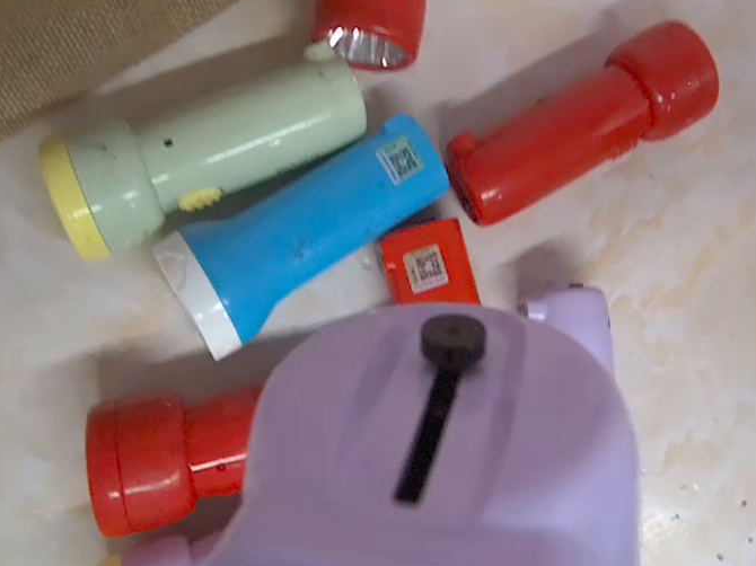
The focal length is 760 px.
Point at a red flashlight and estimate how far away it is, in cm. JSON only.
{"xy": [649, 95], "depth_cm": 32.6}
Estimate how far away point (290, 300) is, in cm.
32.1
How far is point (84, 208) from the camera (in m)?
0.265
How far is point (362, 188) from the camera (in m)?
0.300
